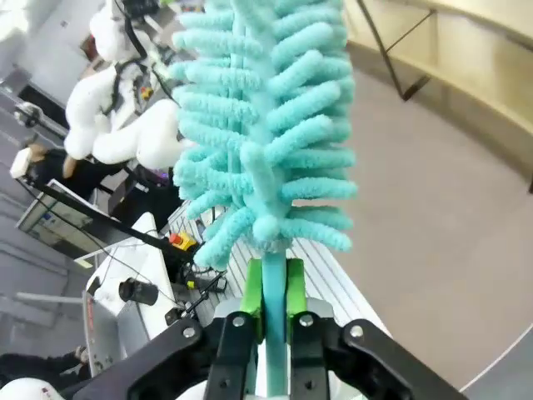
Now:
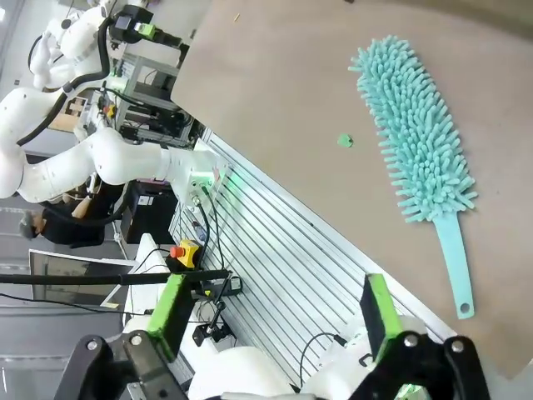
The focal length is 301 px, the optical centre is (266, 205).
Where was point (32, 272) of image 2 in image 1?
[41, 200]
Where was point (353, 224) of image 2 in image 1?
[350, 259]
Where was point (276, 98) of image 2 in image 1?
hidden
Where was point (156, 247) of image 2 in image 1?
[155, 228]
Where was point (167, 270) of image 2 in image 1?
[160, 251]
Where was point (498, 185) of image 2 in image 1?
[462, 261]
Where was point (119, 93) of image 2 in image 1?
[161, 81]
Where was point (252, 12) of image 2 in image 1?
hidden
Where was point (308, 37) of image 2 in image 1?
[362, 113]
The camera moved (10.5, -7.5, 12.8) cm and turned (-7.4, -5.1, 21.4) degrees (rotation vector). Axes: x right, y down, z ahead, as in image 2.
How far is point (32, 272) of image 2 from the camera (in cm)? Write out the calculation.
Same point in image 1: (41, 200)
Lens distortion: too large to triangulate
Depth ≈ 73.3 cm
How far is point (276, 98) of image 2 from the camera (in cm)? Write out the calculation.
Same point in image 1: hidden, so can't triangulate
Depth ≈ 61.0 cm
